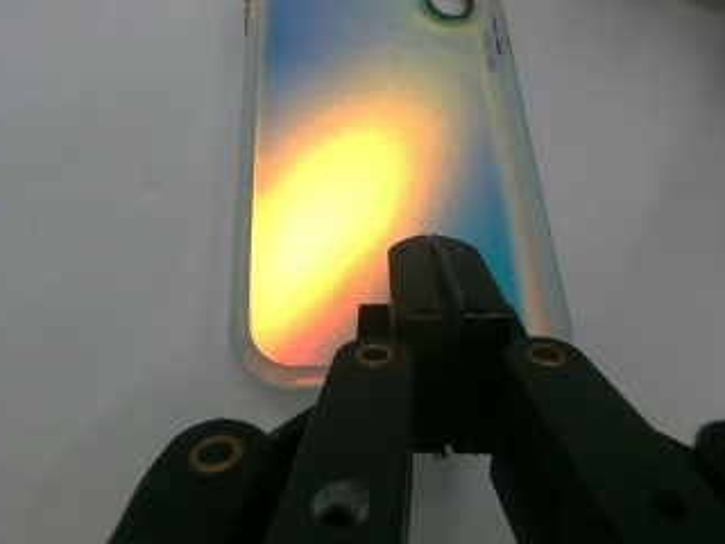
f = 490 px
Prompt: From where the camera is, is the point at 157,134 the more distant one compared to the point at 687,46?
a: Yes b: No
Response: b

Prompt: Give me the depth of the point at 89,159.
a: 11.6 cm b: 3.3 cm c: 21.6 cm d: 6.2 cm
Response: a

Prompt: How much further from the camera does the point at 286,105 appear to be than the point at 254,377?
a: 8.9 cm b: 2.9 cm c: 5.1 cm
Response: b

